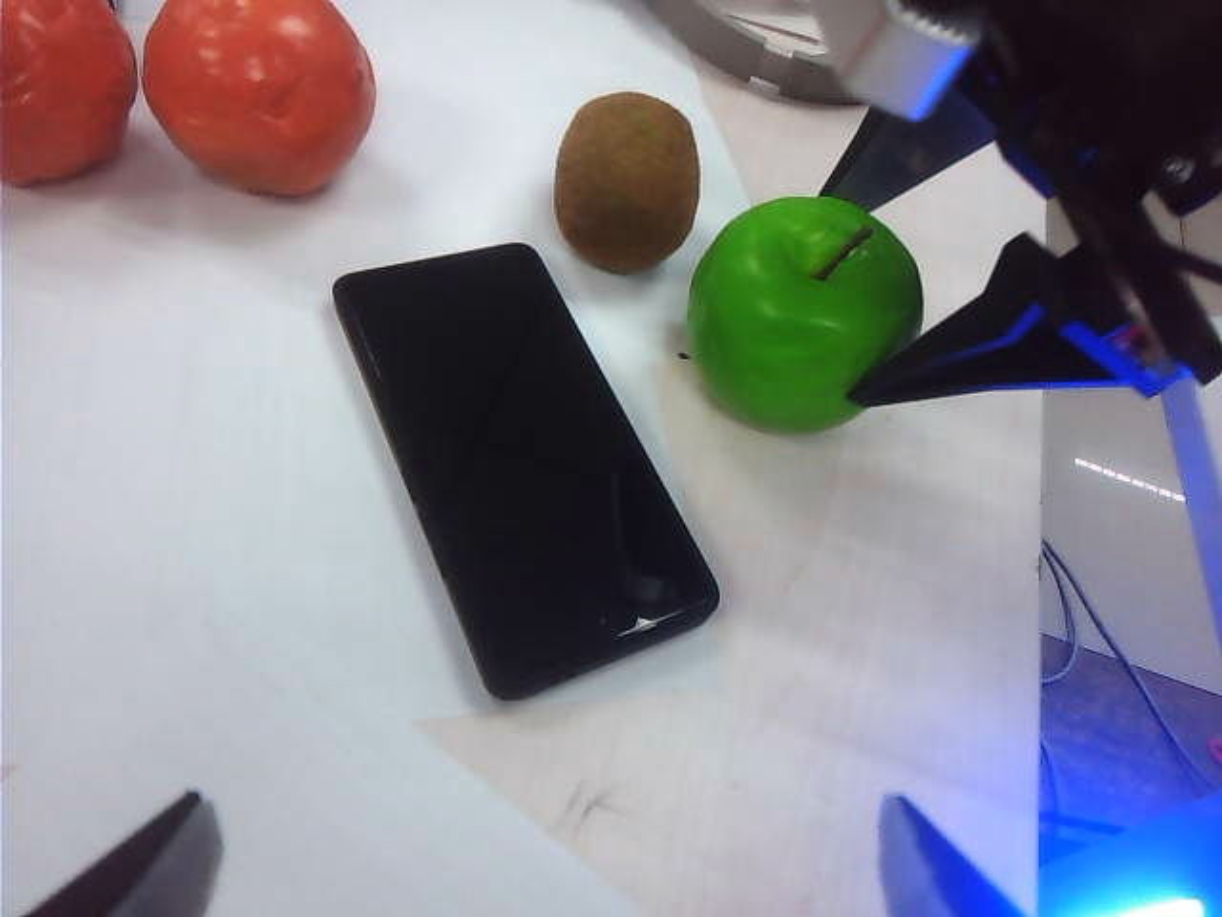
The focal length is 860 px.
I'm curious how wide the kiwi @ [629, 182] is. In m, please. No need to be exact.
0.06 meters
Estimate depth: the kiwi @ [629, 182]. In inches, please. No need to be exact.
13 inches
